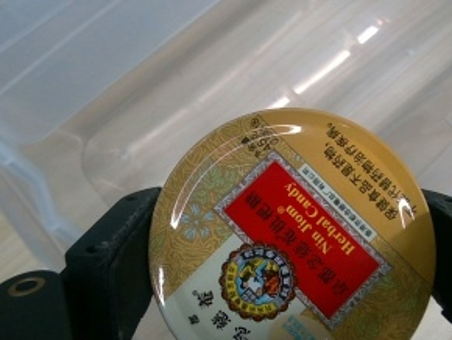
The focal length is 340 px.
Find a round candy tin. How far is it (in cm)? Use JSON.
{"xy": [293, 237], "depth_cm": 7.8}
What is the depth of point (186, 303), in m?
0.077
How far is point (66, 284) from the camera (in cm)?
6.6
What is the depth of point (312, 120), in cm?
8.1
